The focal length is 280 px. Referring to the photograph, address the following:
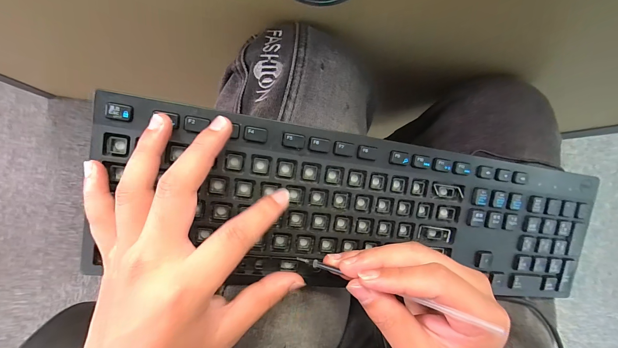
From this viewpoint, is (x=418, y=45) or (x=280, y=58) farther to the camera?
(x=418, y=45)

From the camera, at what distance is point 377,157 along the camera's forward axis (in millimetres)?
227

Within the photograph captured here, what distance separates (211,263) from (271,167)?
84 millimetres

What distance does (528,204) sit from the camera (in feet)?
0.866

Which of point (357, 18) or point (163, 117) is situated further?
point (357, 18)

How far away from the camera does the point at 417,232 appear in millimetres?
244

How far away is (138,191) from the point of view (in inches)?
6.53

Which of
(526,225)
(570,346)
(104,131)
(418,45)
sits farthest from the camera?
(570,346)

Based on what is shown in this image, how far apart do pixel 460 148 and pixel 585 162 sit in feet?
3.725

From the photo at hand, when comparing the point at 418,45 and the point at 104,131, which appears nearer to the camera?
the point at 104,131

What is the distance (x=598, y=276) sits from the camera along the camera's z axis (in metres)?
1.104

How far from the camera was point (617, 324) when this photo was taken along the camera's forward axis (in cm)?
110.6

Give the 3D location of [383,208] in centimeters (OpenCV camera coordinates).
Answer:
(6.3, 2.9, 23.7)

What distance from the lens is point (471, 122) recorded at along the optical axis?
31.1 cm

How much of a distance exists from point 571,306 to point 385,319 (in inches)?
53.73

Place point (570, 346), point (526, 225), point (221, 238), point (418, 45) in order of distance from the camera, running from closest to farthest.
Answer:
point (221, 238), point (526, 225), point (418, 45), point (570, 346)

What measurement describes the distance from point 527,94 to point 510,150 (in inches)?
2.43

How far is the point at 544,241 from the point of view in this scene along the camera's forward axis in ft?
0.888

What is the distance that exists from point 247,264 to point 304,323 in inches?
3.25

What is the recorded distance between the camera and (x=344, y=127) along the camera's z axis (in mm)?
242

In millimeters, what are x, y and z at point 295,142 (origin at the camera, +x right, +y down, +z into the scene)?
(-10, -24, 209)

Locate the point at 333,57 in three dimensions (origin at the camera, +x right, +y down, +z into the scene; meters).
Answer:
(0.020, -0.098, 0.237)

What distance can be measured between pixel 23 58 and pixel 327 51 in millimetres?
987
